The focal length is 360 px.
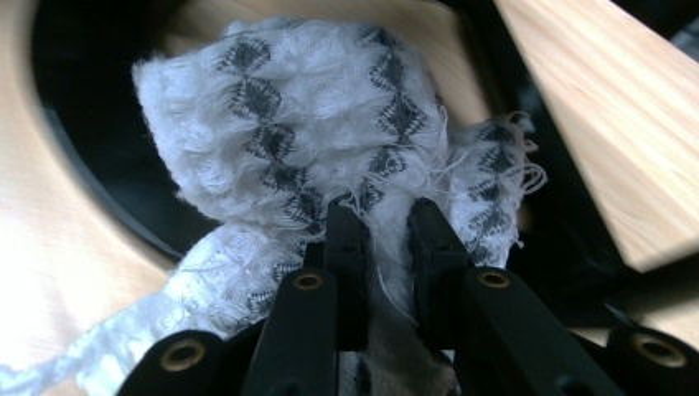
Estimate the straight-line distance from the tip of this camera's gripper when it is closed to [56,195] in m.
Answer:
0.102

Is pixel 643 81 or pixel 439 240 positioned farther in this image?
pixel 643 81

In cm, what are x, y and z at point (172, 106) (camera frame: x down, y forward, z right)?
(-2.4, 9.3, -4.6)

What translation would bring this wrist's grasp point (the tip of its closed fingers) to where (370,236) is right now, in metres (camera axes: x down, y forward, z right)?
(0.003, -0.024, -0.004)

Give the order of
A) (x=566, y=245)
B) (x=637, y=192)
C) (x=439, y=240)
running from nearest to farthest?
(x=439, y=240)
(x=566, y=245)
(x=637, y=192)

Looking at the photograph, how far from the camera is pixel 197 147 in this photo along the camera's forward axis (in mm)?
91

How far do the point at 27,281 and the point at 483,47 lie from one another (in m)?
0.243

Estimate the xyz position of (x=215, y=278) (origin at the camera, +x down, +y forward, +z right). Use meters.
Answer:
(0.019, 0.086, -0.032)

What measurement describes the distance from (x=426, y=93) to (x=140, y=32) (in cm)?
14.3

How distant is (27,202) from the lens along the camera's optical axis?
11.0cm

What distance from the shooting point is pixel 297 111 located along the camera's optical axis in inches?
3.67

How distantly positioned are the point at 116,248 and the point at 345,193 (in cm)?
7.4

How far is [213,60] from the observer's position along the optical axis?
0.300ft

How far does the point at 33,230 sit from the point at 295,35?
3.80 inches

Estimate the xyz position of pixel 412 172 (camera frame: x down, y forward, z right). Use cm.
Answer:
(-0.7, 9.5, 1.7)

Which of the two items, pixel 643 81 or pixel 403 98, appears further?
pixel 643 81

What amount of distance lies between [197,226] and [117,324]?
0.029 meters

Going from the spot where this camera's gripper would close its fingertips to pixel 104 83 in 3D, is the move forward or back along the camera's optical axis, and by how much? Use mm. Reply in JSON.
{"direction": "forward", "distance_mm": 24}

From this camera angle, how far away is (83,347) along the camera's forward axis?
79mm

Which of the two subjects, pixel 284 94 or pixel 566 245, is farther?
pixel 566 245

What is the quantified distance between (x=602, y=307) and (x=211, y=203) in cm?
14.6

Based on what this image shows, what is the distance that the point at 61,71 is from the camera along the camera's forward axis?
138 mm

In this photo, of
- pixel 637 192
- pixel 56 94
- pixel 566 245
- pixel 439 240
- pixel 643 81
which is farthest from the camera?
pixel 643 81

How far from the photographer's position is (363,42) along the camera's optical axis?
0.095 meters

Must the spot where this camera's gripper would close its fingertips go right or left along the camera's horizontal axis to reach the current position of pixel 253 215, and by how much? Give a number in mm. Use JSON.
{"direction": "left", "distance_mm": 34}

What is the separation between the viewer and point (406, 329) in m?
0.081

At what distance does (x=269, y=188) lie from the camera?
9.4 cm
